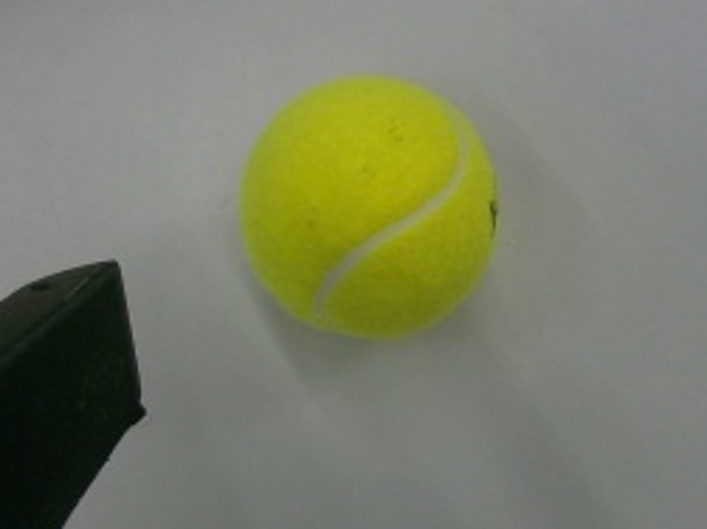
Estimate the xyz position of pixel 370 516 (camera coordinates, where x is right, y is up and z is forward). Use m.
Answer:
(0.005, -0.072, 0.172)

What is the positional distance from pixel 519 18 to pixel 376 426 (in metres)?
0.147

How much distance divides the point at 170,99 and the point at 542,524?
182 millimetres

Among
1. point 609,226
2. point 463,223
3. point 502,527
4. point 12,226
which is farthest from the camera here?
point 12,226

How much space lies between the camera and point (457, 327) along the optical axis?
0.185 meters

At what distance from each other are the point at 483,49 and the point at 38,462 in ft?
0.622

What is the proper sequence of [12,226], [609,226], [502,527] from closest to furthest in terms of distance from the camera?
[502,527] → [609,226] → [12,226]

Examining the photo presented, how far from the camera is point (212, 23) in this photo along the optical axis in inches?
8.85

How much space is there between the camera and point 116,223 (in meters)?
0.206

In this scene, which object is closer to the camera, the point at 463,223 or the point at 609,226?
the point at 463,223

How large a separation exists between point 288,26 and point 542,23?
0.089 metres

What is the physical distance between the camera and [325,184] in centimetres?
13.4

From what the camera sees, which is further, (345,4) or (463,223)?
(345,4)

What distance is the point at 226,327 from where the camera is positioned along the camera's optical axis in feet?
0.632

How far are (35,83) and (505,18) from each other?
0.547 feet

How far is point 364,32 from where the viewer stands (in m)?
0.218

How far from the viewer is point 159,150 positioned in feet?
0.697

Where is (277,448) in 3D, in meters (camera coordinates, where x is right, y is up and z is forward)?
(-0.022, -0.055, 0.180)

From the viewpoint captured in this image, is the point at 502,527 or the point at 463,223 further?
the point at 502,527

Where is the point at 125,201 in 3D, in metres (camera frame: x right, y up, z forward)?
(-0.075, 0.021, 0.208)

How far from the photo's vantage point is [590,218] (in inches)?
7.51

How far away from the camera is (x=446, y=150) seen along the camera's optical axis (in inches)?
5.36

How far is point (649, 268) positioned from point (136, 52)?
0.189 m
